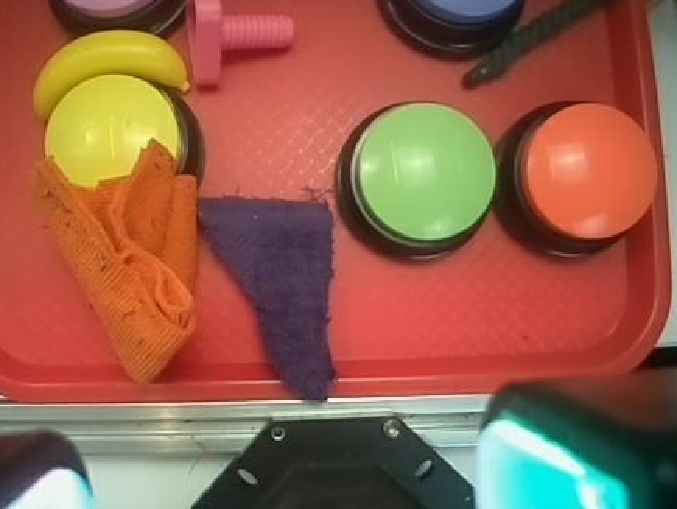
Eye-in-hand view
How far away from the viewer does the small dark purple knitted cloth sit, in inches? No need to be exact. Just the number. 11
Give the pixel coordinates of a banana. column 108, row 61
